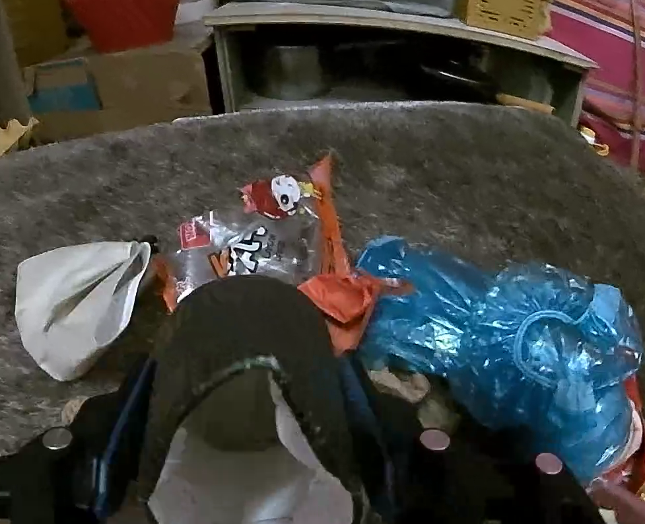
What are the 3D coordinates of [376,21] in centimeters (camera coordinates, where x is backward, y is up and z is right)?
(-60.9, 40.5, 11.0)

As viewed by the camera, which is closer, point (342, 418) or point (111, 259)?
point (342, 418)

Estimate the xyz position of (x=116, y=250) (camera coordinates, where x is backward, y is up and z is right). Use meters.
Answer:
(-0.189, 0.006, -0.104)

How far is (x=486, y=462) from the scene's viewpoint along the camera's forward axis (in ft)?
0.246

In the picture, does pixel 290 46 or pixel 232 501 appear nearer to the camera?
pixel 232 501

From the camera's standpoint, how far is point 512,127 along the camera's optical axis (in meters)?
0.379

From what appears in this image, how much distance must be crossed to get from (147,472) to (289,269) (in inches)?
4.21

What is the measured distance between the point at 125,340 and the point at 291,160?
0.185 m

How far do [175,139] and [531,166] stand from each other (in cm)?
31.2

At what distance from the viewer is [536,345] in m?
0.103

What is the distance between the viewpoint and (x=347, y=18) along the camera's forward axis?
1.994ft

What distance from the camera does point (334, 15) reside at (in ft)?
1.993

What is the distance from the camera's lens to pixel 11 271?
0.670 ft

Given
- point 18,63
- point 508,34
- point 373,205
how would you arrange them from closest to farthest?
point 373,205 < point 18,63 < point 508,34

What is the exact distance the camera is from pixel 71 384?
15.8cm

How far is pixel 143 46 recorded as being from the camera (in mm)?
578

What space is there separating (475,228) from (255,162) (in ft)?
0.542

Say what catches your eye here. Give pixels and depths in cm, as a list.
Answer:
- red wrapper (347, 306): 13.9 cm
- crumpled white paper cup (80, 303): 16.3 cm
- grey wooden cabinet (377, 22): 61.1 cm
- grey shaggy table cover (476, 171): 31.1 cm
- crumpled blue plastic bag (509, 343): 10.7 cm
